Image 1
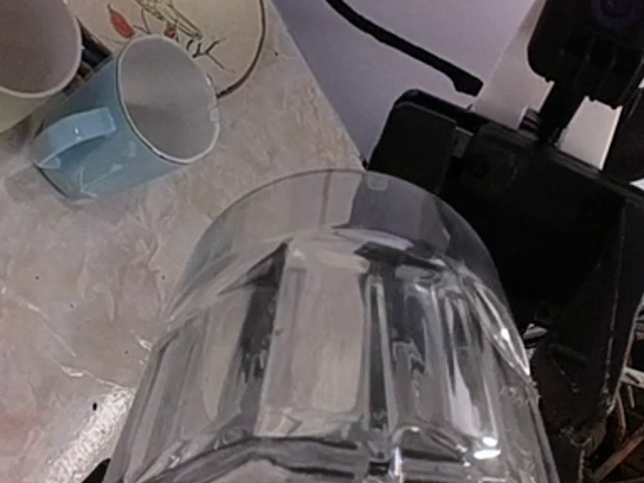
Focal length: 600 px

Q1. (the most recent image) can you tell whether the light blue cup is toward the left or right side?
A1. left

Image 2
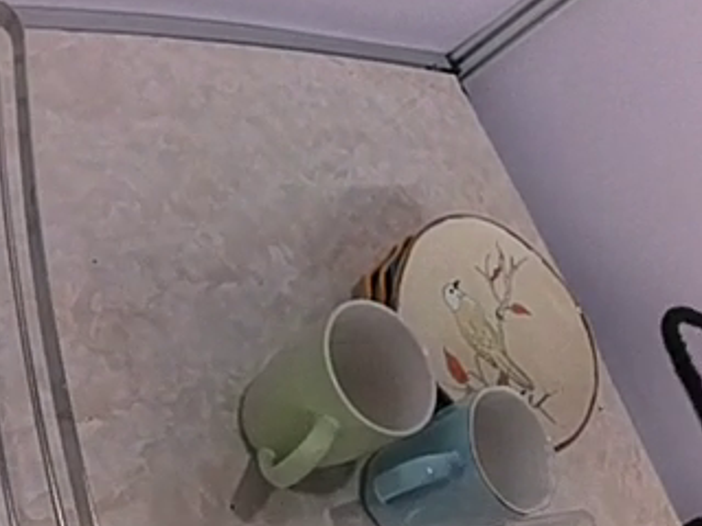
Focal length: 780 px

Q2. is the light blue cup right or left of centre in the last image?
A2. right

